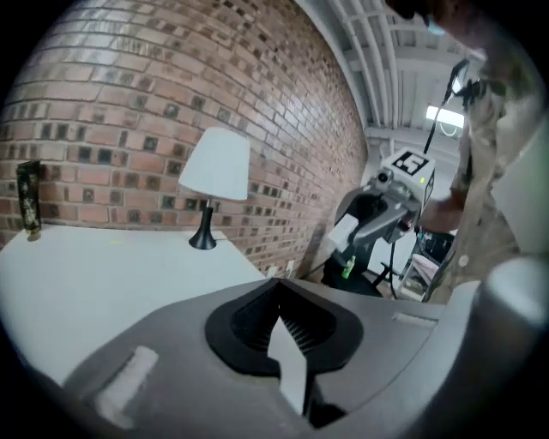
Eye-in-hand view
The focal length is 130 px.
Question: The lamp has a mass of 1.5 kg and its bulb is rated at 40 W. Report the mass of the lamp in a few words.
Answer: 1.5 kg

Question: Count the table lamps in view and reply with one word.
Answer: One

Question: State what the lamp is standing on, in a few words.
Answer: A white tabletop

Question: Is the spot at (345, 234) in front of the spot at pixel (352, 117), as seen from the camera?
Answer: Yes.

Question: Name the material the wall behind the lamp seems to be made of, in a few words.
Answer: Brick

